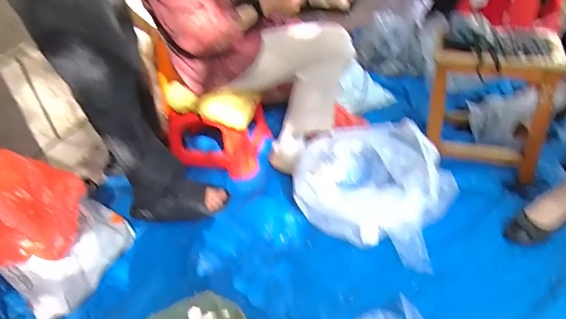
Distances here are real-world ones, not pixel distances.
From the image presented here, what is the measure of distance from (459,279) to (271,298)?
45.3 cm

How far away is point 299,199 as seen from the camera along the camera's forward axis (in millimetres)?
1162

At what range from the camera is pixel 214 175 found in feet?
4.477

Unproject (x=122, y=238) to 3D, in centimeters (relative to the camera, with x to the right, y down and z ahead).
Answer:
(-42.3, 20.8, 116.8)

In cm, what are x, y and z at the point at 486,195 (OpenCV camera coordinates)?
(57.6, 10.4, 120.9)

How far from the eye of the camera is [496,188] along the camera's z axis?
1.228m

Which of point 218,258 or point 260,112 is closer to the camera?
point 218,258

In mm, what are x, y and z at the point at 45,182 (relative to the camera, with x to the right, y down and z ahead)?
(-493, 47, 920)

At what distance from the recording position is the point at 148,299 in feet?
3.402

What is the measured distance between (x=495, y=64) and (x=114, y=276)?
1.090 metres

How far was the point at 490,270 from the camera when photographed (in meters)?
1.031

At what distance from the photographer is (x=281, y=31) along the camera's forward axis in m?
1.235

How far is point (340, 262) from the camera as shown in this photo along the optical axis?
1.107 meters

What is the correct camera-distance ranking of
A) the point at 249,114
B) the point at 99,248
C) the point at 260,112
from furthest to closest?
1. the point at 260,112
2. the point at 249,114
3. the point at 99,248

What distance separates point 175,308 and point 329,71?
782 mm

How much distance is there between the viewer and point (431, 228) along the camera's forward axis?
1.129 m

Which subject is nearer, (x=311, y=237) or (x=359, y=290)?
(x=359, y=290)

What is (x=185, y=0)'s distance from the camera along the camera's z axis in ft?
3.542

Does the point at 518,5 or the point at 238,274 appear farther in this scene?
the point at 518,5

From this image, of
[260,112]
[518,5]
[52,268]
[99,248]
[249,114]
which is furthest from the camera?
[518,5]

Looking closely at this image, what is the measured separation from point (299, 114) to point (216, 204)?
0.370 m

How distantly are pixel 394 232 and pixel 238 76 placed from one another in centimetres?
60.6

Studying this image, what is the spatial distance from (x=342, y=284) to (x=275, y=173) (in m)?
0.471
